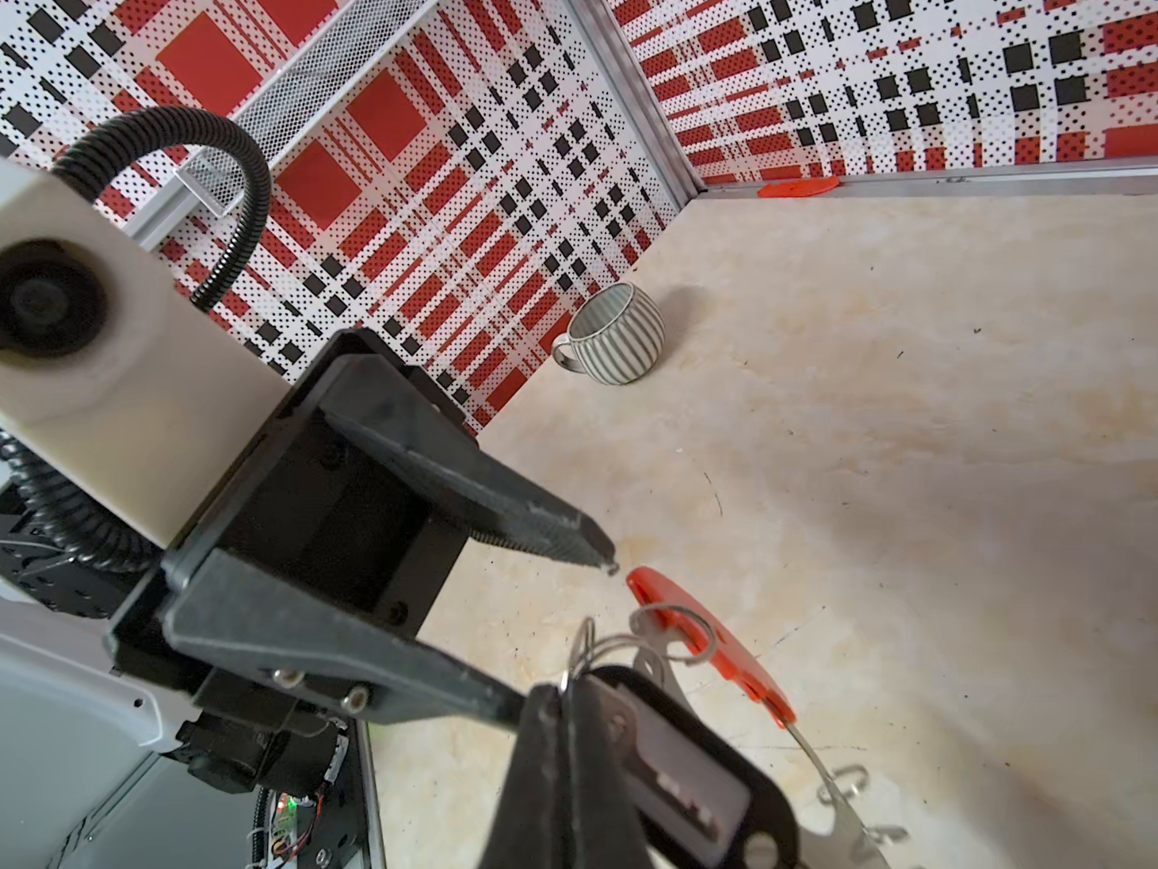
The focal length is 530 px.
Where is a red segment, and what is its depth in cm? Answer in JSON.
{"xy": [200, 55], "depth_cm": 56.2}
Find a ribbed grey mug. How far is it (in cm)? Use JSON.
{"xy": [612, 342], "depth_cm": 55.1}
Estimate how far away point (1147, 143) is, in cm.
40.3
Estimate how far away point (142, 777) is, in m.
0.752
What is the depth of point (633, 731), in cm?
9.5
